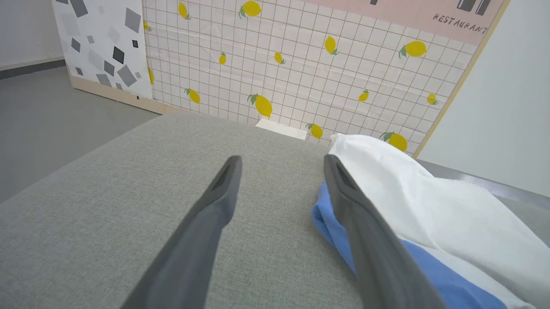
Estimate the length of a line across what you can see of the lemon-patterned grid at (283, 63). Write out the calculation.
True size ~ 126.3 cm
Edges: (145, 37), (448, 95)
Size in the image = sqrt((448 - 145)**2 + (95 - 37)**2) = 309 px
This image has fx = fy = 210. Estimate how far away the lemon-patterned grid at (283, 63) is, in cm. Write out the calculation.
Depth = focal length * true size / size in the image = 210 * 126.3 / 309 = 85.8 cm
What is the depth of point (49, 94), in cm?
114.4
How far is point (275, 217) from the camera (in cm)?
24.3
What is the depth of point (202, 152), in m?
0.332
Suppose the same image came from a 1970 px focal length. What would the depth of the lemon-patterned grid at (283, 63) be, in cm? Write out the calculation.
Depth = focal length * true size / size in the image = 1970 * 126.3 / 309 = 805.2 cm
